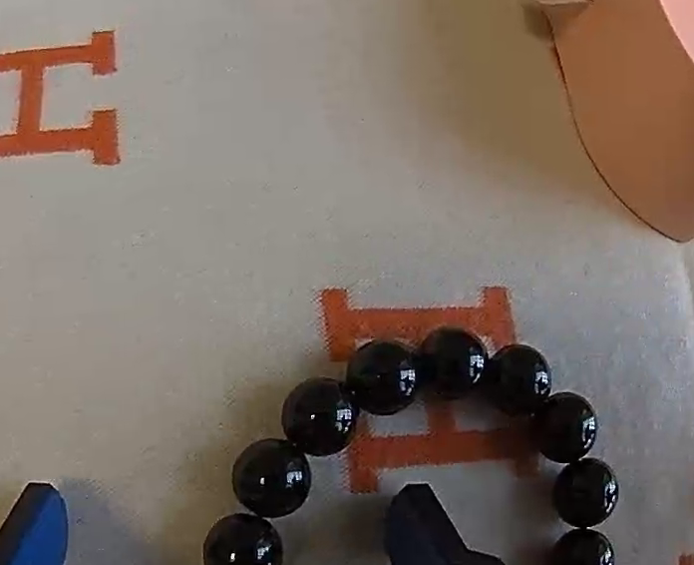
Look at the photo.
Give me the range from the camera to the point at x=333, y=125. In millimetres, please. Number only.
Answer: 163
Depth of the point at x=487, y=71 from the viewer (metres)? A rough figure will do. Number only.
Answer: 0.18
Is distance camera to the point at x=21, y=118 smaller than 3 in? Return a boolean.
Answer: False
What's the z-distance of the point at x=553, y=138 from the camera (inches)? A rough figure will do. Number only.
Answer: 7
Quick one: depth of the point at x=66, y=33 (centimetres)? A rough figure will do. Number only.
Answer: 16
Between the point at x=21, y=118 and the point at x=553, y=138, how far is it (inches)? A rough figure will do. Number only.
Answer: 6
